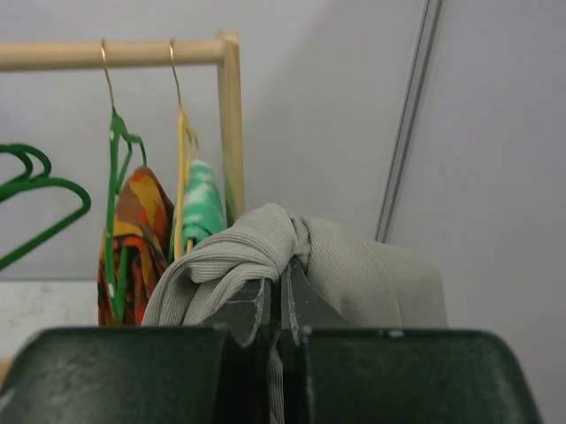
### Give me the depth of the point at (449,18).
It's 598 millimeters away.

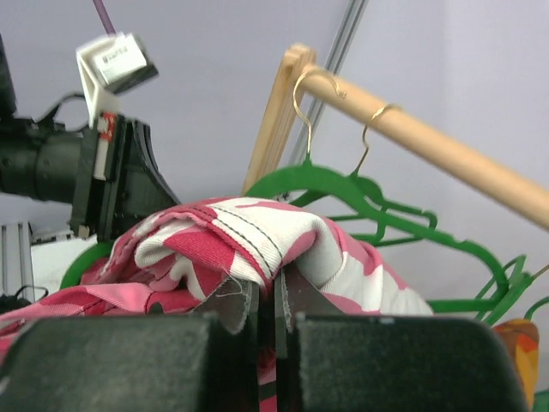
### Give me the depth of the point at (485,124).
It's 600 millimeters away.

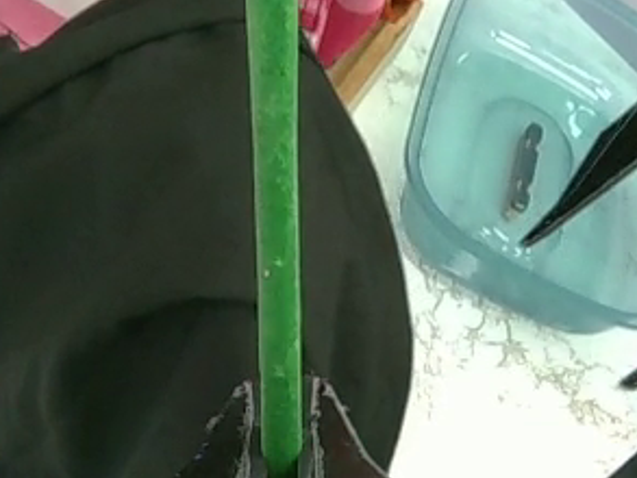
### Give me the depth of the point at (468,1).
It's 792 millimeters away.

